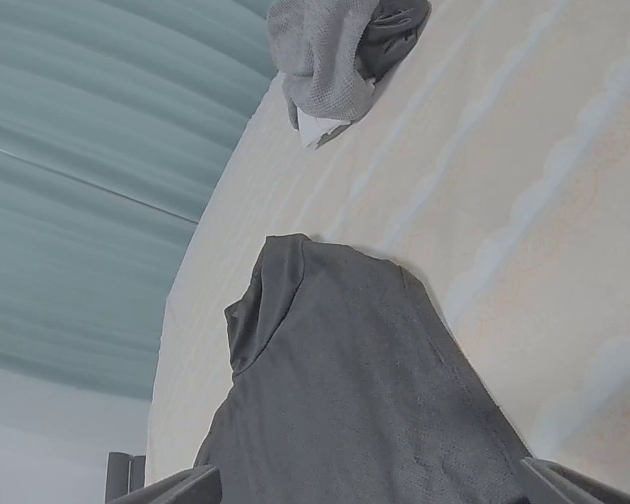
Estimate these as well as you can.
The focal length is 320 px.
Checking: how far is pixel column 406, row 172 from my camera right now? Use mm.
approx. 229 millimeters

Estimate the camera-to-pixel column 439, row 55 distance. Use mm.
approx. 252 millimeters

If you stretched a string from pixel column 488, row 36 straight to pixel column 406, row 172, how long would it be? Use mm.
approx. 126 millimeters

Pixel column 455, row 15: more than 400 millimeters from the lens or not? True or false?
false

